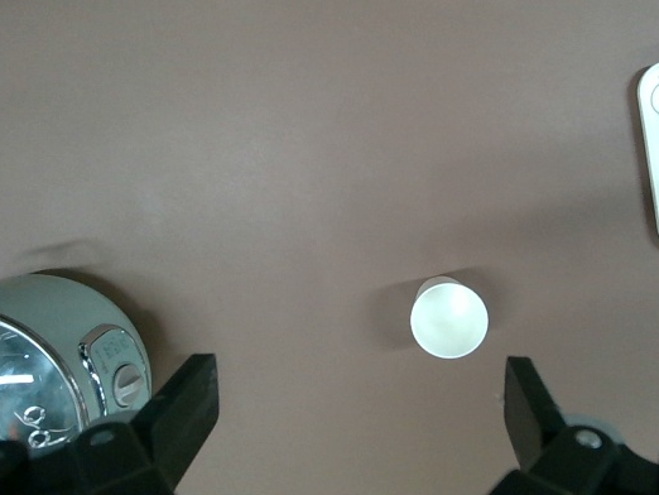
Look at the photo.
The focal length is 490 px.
Would a 40mm slot accommodate the cup widthwise? -> no
Find the distance between the cup and the camera. -> approximately 491mm
